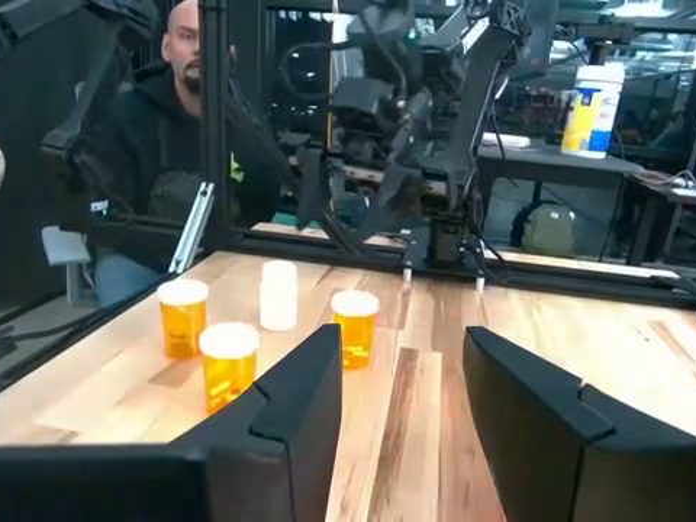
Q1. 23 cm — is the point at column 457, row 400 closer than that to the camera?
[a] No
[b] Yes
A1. [a]

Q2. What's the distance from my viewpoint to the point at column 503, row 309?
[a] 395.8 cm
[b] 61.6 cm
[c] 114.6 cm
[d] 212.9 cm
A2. [b]

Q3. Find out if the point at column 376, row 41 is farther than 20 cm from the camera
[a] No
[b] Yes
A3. [b]

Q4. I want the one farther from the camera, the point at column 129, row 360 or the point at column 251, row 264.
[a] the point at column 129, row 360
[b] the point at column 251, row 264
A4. [b]

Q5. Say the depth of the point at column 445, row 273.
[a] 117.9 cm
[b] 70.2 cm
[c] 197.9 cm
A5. [b]

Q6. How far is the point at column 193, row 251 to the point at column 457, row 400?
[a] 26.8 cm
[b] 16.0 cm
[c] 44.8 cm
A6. [c]

